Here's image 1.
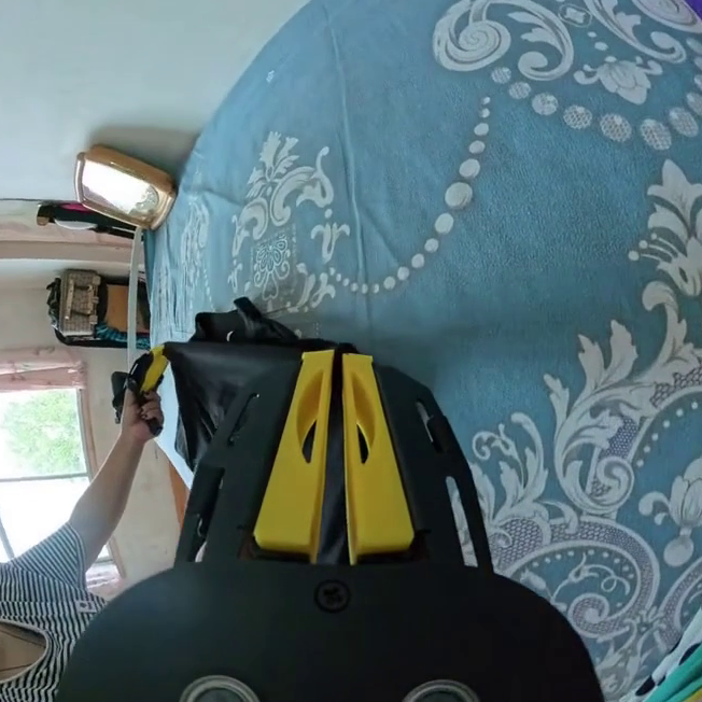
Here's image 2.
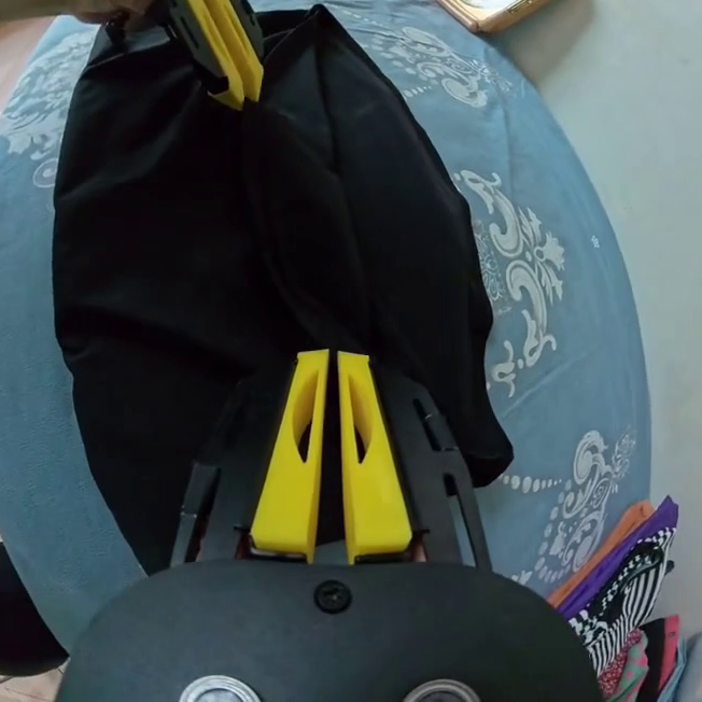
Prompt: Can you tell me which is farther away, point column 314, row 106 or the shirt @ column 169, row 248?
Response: point column 314, row 106

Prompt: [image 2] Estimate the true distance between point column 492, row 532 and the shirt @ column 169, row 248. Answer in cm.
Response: 59.6

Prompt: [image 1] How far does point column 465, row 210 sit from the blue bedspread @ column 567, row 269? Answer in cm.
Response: 11.5

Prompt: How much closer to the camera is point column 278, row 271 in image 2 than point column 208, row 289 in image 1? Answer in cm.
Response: 49.3

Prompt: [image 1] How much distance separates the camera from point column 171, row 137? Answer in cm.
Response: 95.3

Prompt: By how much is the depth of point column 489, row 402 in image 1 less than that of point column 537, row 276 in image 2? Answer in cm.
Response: 25.7

